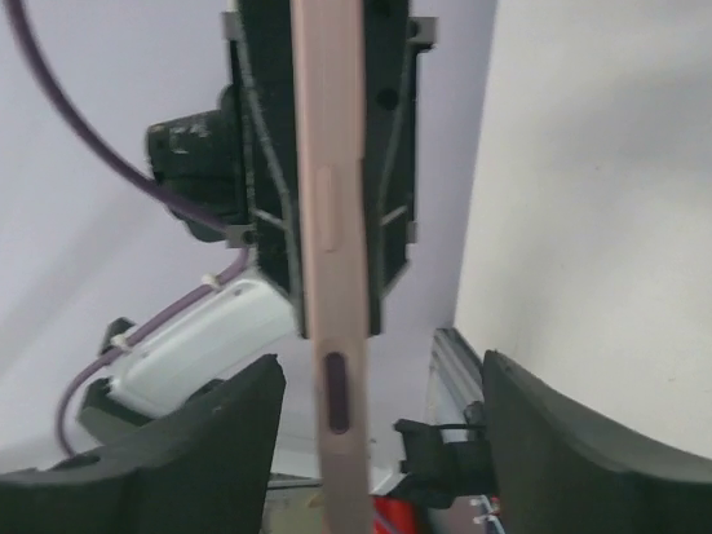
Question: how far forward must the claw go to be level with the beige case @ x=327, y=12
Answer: approx. 0.025 m

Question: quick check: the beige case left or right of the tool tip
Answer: left

